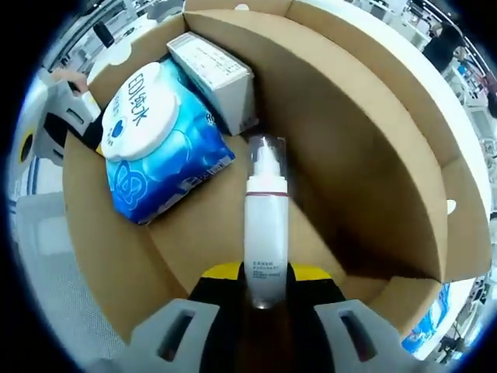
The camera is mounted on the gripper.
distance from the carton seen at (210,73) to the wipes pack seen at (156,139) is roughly 50 mm
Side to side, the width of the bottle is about 28 mm.
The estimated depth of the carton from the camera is 77 mm.
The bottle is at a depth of 100 mm.
